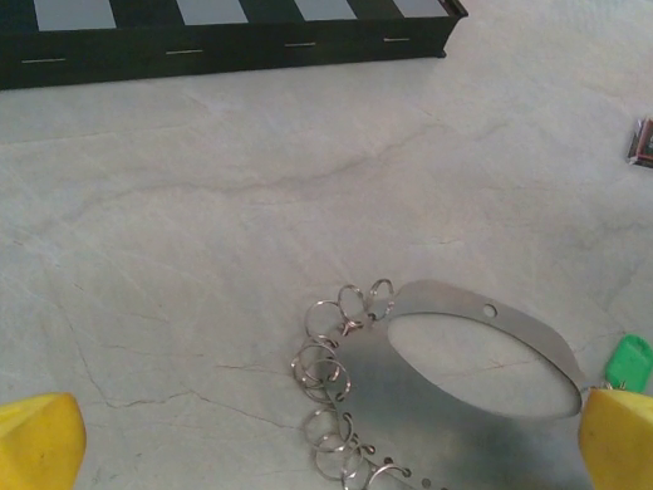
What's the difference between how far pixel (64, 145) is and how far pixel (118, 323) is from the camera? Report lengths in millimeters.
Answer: 42 millimeters
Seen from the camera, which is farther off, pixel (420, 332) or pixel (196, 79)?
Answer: pixel (196, 79)
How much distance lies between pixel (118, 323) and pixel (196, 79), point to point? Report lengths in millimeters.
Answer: 176 millimeters
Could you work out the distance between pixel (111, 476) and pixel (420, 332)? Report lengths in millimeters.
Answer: 164 millimeters
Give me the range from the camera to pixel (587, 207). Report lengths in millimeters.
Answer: 359 millimeters
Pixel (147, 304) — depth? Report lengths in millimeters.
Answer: 245 millimeters
